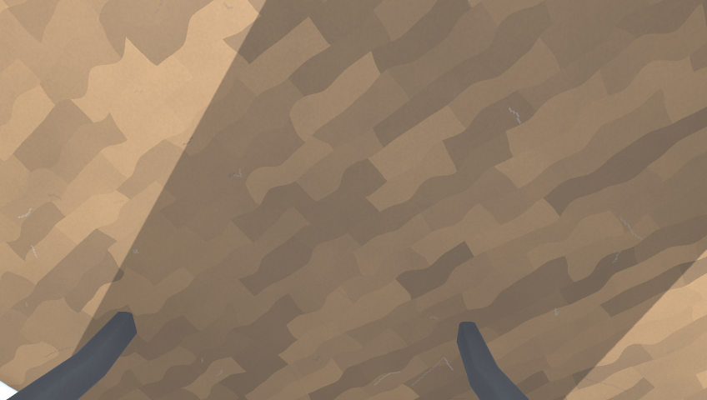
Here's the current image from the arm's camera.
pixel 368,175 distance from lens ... 12.3cm.
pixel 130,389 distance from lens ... 16.4cm.
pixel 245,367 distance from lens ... 15.7cm.
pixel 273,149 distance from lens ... 12.1cm.
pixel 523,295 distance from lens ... 13.9cm.
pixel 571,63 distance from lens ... 10.9cm.
